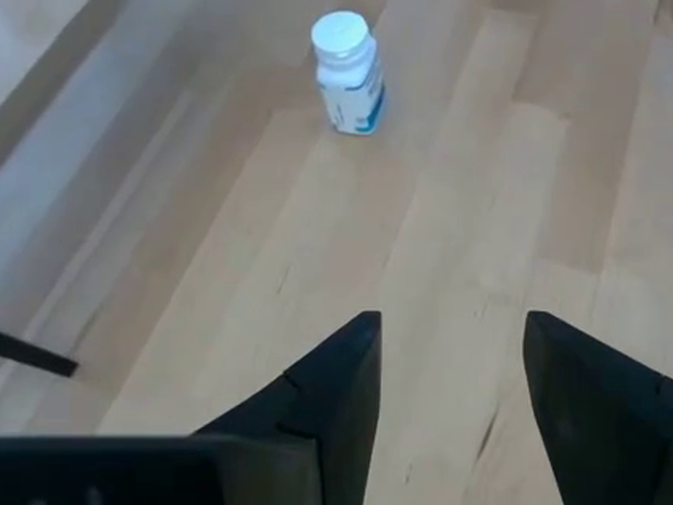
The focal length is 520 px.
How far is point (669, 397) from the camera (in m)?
0.069
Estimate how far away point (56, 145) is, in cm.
44.5
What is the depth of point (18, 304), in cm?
38.2
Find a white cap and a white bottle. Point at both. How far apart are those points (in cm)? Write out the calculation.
White cap: pixel (342, 27), depth ≈ 35.2 cm
White bottle: pixel (348, 73), depth ≈ 36.0 cm
Offset across the image ≈ 3.0 cm
Depth offset = 36.0 - 35.2 = 0.8 cm
Straight-line distance = sqrt(offset across the image^2 + depth offset^2) = sqrt(3.0^2 + 0.8^2) = 3.1 cm
